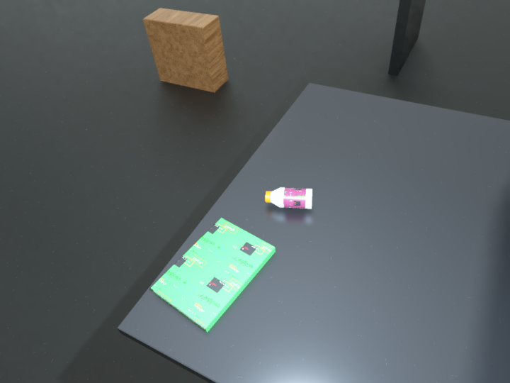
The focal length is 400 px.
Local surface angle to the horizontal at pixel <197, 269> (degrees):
0 deg
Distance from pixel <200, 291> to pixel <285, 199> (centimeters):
30.8cm
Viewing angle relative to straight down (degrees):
45 deg
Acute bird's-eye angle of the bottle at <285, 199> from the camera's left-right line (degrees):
9 deg
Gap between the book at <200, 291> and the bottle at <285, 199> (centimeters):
10.1cm
